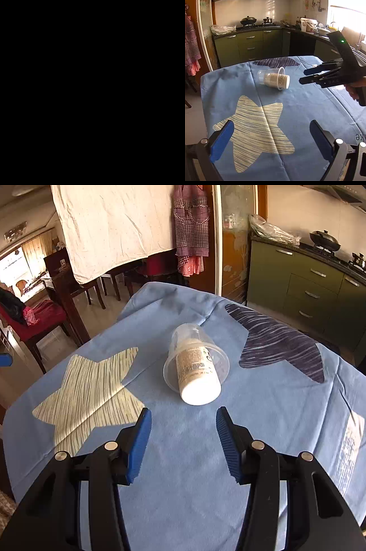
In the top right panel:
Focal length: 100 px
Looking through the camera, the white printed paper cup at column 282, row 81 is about 0.29 metres away.
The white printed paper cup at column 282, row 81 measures 0.07 metres across.
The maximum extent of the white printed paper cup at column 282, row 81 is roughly 0.11 metres.
